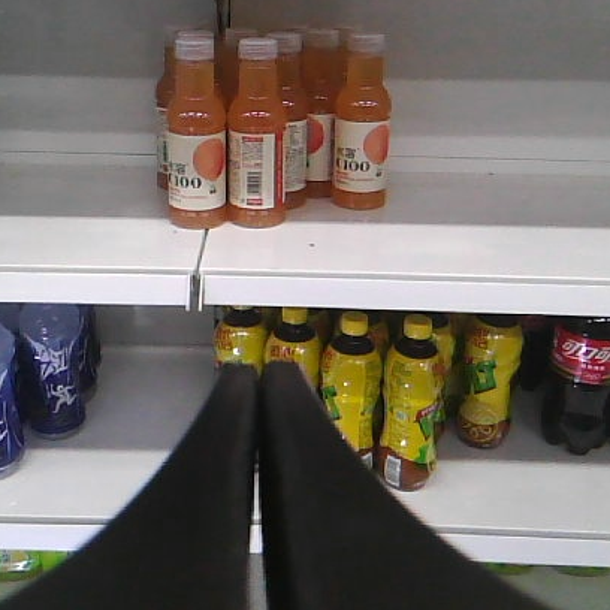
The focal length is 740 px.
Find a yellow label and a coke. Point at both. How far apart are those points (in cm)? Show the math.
Yellow label: at (350, 376), depth ≈ 80.8 cm
Coke: at (585, 364), depth ≈ 86.9 cm
Gap in the image plane ≈ 28.1 cm
Depth gap = 86.9 − 80.8 = 6.1 cm
Distance = √(gap in the image plane² + depth gap²) = √(28.1² + 6.1²) = 28.8 cm
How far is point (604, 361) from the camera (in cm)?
86.4
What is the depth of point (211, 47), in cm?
75.0
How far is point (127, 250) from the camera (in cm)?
74.3
